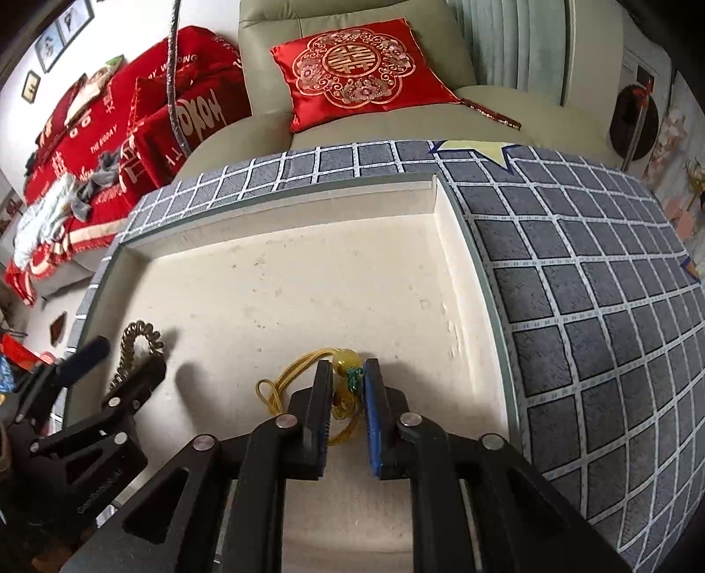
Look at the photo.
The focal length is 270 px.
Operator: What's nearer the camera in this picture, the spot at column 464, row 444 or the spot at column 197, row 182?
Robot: The spot at column 464, row 444 is closer.
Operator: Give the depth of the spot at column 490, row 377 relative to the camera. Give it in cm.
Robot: It's about 10.3 centimetres away.
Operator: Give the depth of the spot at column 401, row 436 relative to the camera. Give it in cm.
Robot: 7.0 centimetres, roughly.
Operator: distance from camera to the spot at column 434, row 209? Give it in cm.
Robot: Roughly 17.4 centimetres.
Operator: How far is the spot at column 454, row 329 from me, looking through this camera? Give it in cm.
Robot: Somewhere near 13.6 centimetres.
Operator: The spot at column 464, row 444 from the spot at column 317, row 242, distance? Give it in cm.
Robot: That's roughly 15.1 centimetres.
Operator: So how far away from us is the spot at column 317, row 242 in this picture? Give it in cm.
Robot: Close to 18.1 centimetres.
